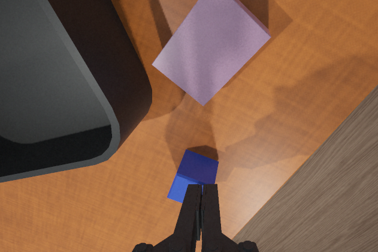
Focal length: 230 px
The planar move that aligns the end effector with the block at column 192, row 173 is 8 millimetres left and 11 millimetres up.
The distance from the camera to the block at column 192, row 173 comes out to 155 millimetres.
